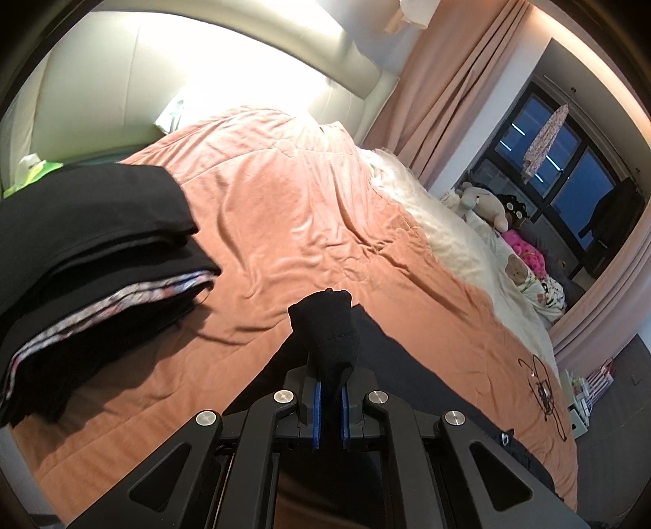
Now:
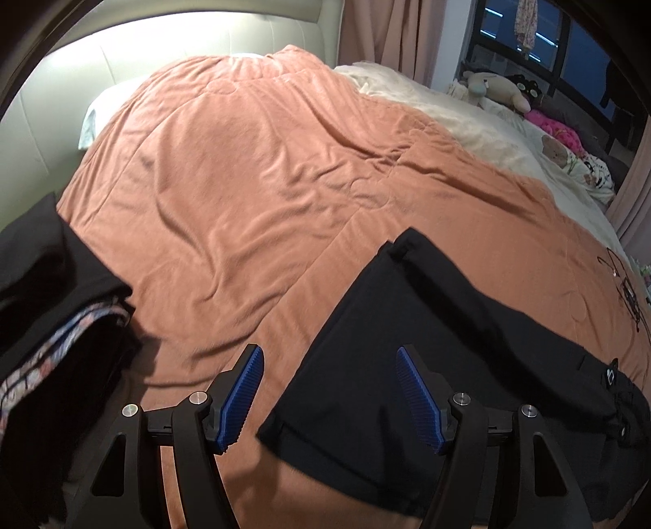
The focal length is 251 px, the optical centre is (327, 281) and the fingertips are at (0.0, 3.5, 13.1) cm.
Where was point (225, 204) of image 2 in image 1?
[264, 240]
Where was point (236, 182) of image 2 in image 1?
[275, 228]
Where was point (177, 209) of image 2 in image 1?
[234, 229]
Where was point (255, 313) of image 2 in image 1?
[275, 318]
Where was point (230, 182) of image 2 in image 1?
[271, 226]
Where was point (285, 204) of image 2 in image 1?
[301, 257]
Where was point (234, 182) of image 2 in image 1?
[273, 227]
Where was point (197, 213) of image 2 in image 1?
[246, 237]
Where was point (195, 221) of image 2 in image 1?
[244, 243]
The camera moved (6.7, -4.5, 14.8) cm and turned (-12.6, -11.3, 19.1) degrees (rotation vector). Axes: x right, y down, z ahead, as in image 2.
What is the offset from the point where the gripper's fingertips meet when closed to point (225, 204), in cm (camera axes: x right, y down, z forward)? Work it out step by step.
Same point in image 1: (264, 240)
Lens distortion: too large to triangulate
Depth ≈ 29.0 cm
Right of the camera ≈ -12.9 cm
Down from the camera ≈ -9.7 cm
Offset = (right, down, depth) − fingertips = (-12.9, -9.7, 29.0) − (0.0, 3.5, 13.1) = (-12.9, -13.2, 15.9) cm
Would the fingertips close on that exact spot? no
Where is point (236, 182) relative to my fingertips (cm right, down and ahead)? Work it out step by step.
Same point in image 1: (275, 228)
Lens distortion: too large to triangulate
Depth ≈ 30.2 cm
Right of the camera ≈ -12.1 cm
Down from the camera ≈ -13.3 cm
Offset = (right, down, depth) − fingertips = (-12.1, -13.3, 30.2) − (0.0, 3.5, 13.1) = (-12.1, -16.8, 17.1) cm
Would the fingertips close on that exact spot? no
